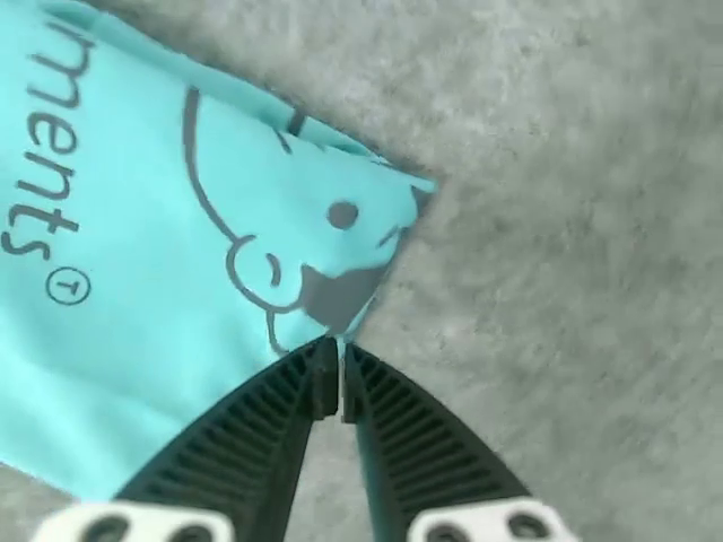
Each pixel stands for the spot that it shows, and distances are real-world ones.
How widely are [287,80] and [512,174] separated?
80 millimetres

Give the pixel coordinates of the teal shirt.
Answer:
[168, 248]

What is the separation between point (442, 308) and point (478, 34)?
92 mm

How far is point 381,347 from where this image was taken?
7.48 inches

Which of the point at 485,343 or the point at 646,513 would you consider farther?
the point at 646,513

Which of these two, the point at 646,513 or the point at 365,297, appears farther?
the point at 646,513

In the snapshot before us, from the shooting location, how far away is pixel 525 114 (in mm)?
168

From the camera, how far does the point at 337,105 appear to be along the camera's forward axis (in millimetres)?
165

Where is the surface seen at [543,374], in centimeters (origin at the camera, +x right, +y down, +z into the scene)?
(6.5, 3.9, 19.5)

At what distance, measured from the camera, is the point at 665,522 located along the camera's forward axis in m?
0.218

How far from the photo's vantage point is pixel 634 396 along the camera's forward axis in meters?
0.200

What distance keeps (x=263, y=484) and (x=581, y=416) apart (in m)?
0.156

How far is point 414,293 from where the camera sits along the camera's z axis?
0.605ft

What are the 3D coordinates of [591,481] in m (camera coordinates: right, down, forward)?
(0.090, 0.087, 0.211)

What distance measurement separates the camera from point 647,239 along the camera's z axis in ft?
0.595

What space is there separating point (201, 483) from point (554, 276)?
14.2cm

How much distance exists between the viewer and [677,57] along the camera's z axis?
6.48 inches

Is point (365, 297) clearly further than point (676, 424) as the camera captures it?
No
